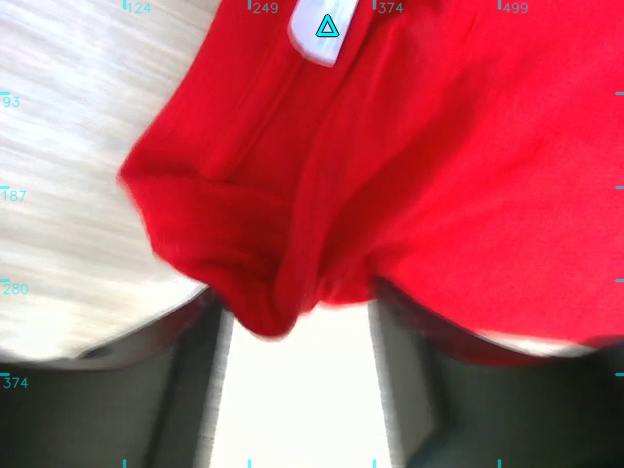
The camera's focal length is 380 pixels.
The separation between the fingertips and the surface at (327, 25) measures 8.9 cm.
